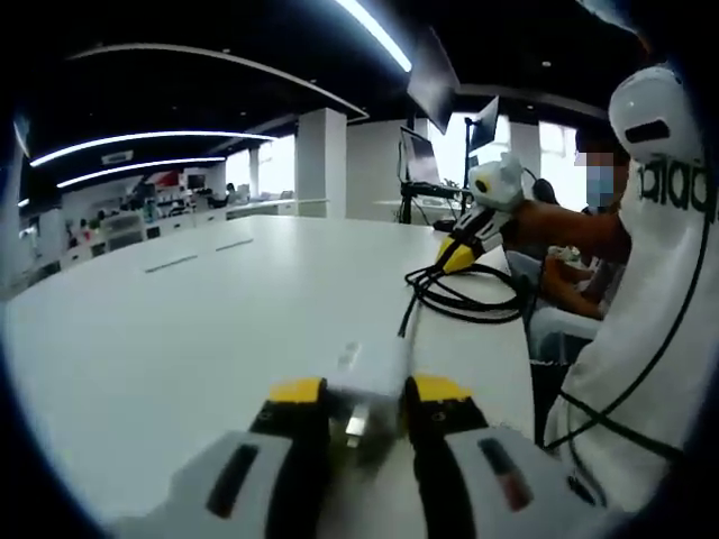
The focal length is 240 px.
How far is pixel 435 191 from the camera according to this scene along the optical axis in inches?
34.63

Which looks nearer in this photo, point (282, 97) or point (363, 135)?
point (282, 97)

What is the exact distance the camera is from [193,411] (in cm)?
9.4

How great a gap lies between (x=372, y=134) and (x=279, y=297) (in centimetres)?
562.0

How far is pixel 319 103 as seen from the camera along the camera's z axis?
3770 millimetres

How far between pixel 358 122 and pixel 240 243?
5.591 meters

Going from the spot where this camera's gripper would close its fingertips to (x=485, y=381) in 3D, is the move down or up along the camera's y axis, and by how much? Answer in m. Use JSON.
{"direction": "down", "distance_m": 0.024}

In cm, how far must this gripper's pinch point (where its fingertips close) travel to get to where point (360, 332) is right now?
7.0

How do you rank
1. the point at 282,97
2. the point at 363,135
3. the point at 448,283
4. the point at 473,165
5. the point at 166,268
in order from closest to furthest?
the point at 448,283 → the point at 166,268 → the point at 473,165 → the point at 282,97 → the point at 363,135

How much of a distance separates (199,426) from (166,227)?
250.8 centimetres

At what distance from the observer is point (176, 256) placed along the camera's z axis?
0.429 meters

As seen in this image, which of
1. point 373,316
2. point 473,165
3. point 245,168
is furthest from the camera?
point 245,168

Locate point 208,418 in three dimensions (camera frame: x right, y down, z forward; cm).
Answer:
(-9.0, 8.6, 9.3)

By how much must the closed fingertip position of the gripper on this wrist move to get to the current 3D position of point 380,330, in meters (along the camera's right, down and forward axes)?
(0.016, 0.002, 0.073)

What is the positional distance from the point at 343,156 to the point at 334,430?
16.658 ft

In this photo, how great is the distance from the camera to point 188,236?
0.694 m

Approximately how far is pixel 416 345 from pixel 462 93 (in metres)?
4.355

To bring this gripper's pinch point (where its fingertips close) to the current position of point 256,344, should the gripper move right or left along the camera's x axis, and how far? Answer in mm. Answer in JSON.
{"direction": "left", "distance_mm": 84}

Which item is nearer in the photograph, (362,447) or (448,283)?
(362,447)

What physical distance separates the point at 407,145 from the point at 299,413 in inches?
38.18

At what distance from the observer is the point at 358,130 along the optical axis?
5002 mm

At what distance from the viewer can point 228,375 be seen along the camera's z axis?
13.1cm

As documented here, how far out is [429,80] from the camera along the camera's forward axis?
67.8 centimetres

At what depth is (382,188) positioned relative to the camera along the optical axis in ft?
16.857

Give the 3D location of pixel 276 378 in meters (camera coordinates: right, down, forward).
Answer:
(-0.057, 0.072, 0.136)

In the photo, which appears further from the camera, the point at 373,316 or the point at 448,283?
the point at 448,283

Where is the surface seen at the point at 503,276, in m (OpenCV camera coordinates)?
(0.204, 0.011, 0.304)
